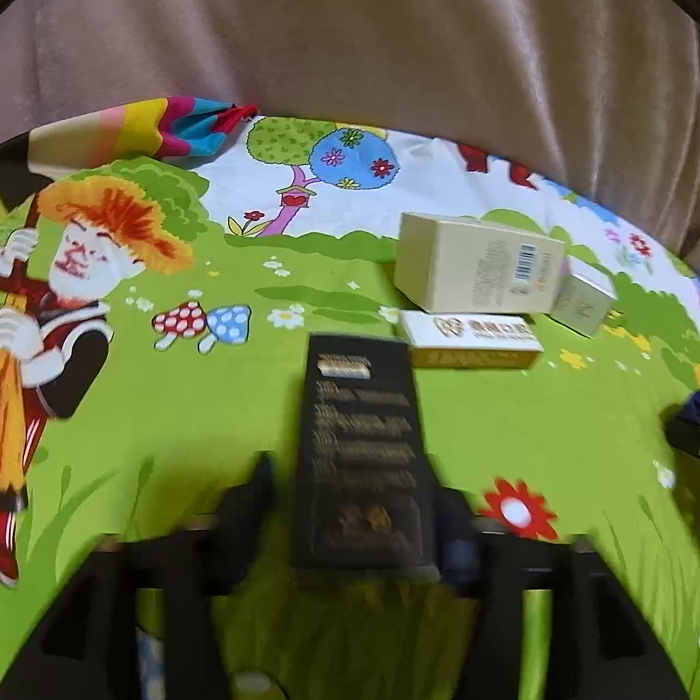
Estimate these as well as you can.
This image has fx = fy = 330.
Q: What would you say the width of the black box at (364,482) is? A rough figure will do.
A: about 36 mm
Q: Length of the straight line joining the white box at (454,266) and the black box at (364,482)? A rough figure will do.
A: about 123 mm
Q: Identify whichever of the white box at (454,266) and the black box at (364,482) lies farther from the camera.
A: the white box
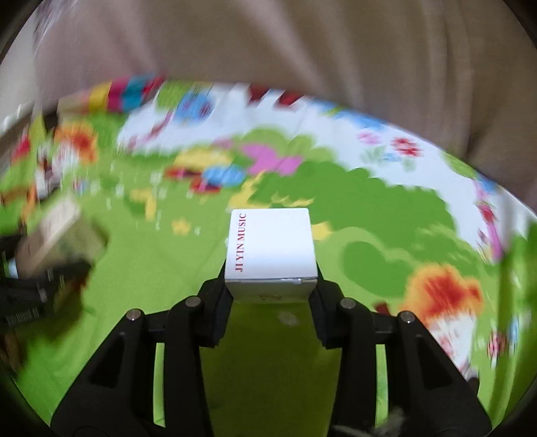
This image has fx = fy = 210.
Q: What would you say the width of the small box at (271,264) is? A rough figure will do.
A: about 39 mm
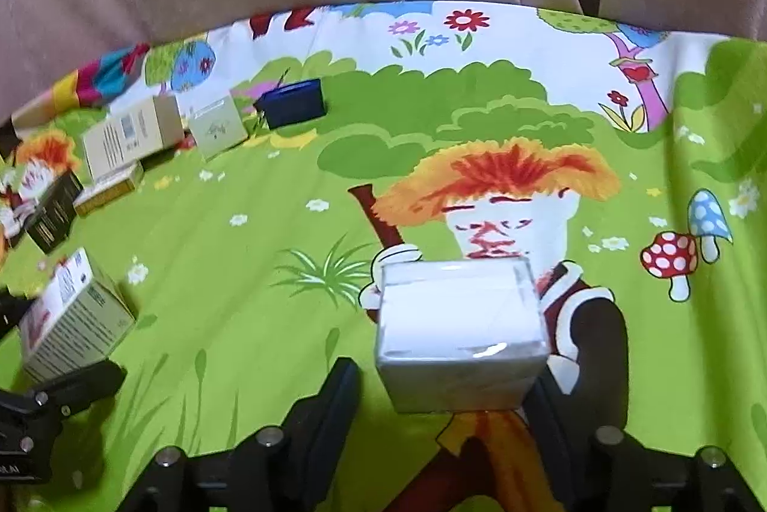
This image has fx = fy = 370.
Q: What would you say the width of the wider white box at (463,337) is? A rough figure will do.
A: about 43 mm
